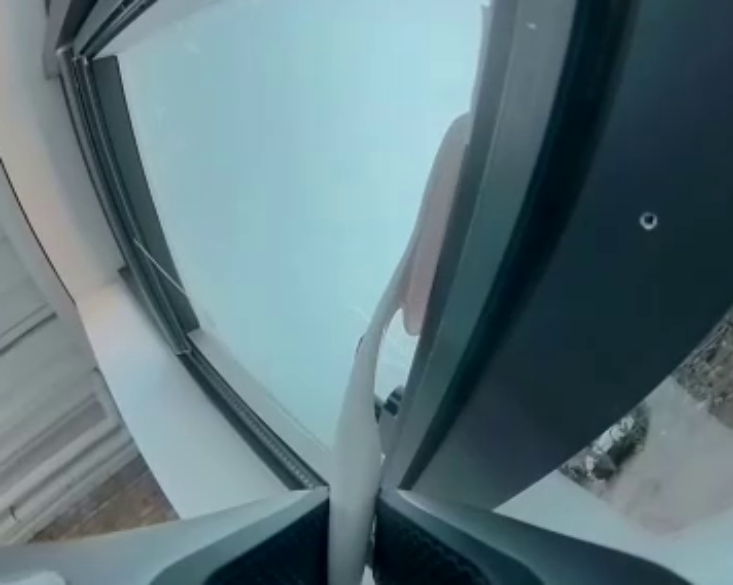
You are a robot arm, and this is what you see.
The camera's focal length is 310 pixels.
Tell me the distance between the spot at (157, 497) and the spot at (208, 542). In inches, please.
83.1
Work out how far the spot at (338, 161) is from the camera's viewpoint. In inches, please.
9.6
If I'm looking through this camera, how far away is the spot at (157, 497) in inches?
54.2
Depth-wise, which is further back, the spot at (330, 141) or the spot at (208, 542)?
spot at (330, 141)
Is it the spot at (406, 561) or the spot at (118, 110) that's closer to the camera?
spot at (406, 561)
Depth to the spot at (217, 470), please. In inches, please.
25.6
